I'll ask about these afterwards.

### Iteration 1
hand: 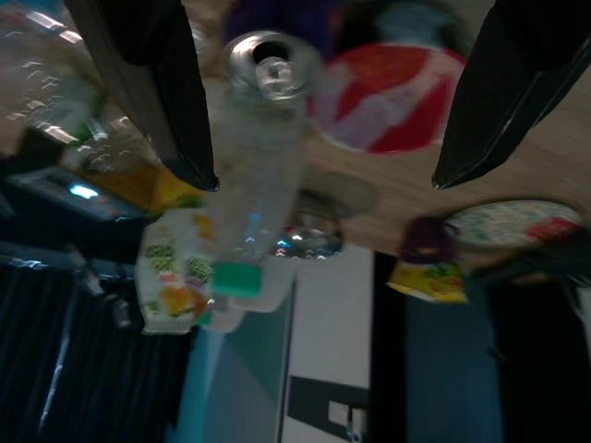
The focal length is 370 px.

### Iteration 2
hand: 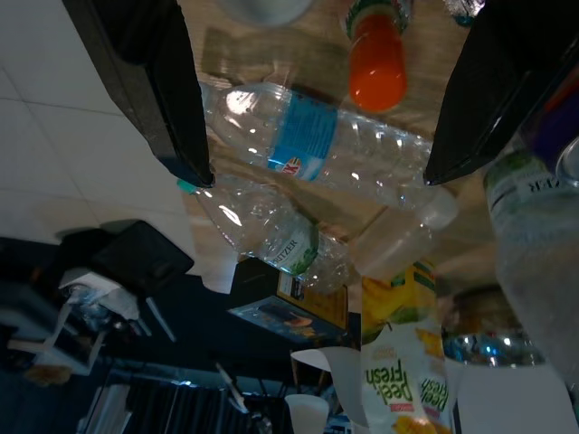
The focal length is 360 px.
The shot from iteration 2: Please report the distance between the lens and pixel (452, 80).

91 mm

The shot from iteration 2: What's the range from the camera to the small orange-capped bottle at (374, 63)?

167 mm

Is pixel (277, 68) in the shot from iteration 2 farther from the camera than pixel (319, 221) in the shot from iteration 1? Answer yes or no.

no

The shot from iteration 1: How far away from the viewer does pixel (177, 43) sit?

74 mm

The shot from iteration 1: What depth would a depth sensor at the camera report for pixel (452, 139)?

100 mm

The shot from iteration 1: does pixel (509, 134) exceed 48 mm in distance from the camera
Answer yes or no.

yes

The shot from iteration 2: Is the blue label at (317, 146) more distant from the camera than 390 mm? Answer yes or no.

no

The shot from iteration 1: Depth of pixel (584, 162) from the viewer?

389 mm

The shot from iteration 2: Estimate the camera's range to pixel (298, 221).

358 mm

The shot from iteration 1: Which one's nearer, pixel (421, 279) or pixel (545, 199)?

pixel (545, 199)

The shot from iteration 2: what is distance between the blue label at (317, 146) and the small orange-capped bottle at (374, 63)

81 mm

